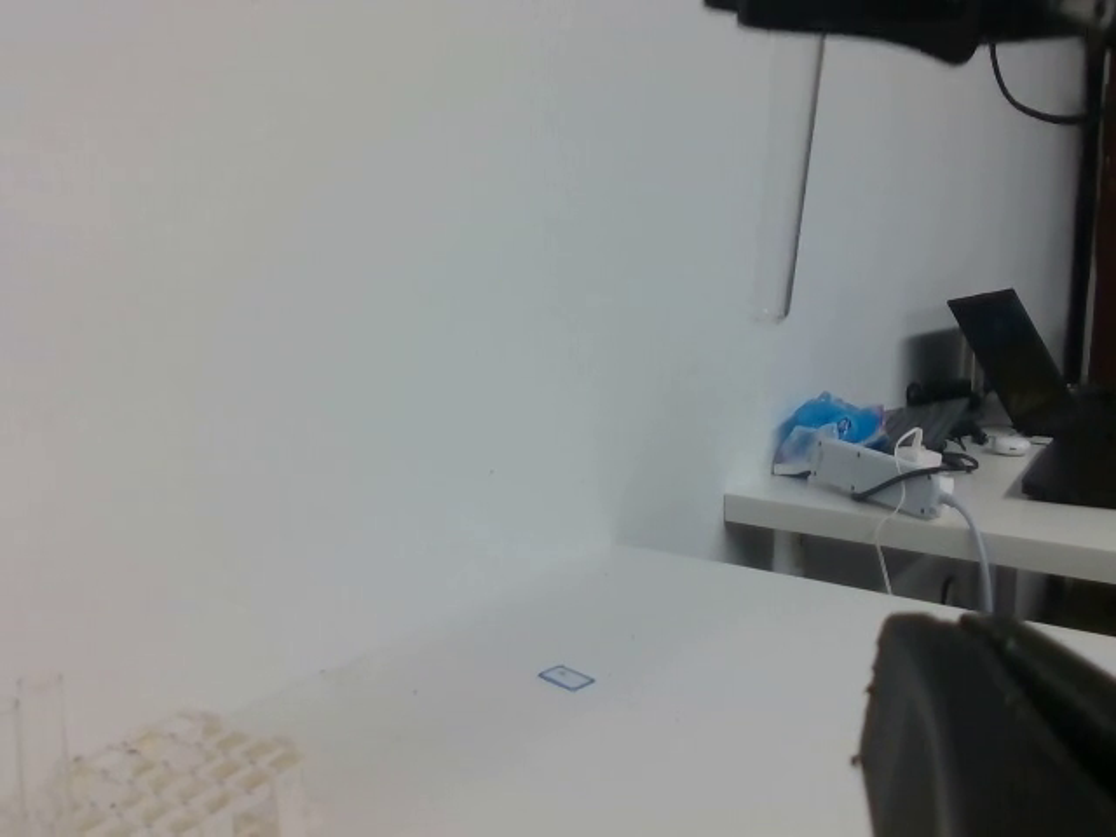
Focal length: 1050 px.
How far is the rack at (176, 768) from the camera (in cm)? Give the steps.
Physical size ≈ 8.2 cm
Opposite edges: (54, 774), (300, 774)
Size in the image = 300 - 54 = 246 px
Distance = focal length · physical size / size in the image = 1050 · 8.2 / 246 = 35.0 cm
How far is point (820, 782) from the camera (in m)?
0.491
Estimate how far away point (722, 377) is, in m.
0.800
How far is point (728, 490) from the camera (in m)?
0.836
